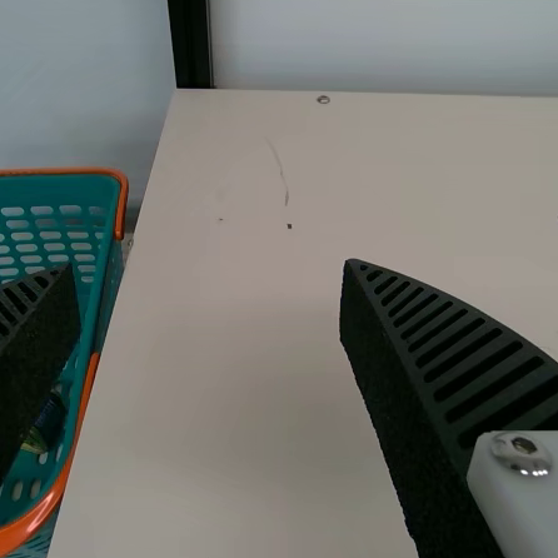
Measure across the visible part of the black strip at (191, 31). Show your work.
Physical size ≈ 4.0 cm
Endpoints: (172, 33), (209, 30)
Size in the image = √((209 − 172)² + (33 − 30)²) = 37 px
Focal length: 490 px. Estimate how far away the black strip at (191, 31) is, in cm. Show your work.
Distance from the camera = focal length × physical size ÷ size in the image = 490 × 4.0 ÷ 37 = 53.0 cm
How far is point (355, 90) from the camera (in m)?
0.59
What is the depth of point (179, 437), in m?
0.29
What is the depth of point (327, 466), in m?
0.28
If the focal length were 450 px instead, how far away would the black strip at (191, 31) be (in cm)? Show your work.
Distance from the camera = focal length × physical size ÷ size in the image = 450 × 4.0 ÷ 37 = 48.6 cm
